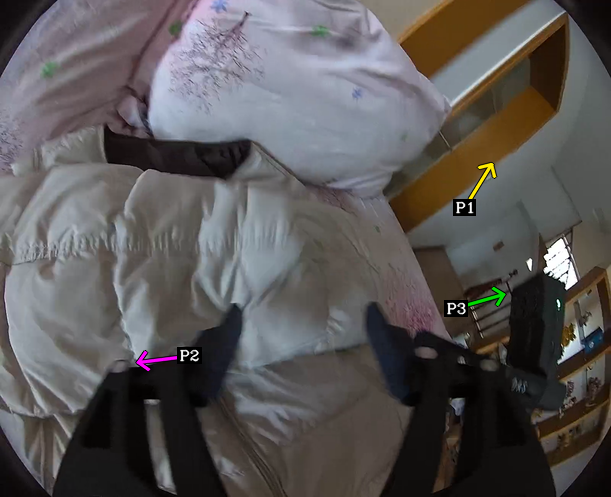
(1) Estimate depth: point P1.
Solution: 111.2 centimetres.
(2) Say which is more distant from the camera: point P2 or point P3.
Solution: Point P3.
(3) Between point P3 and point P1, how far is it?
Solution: 300.5 centimetres.
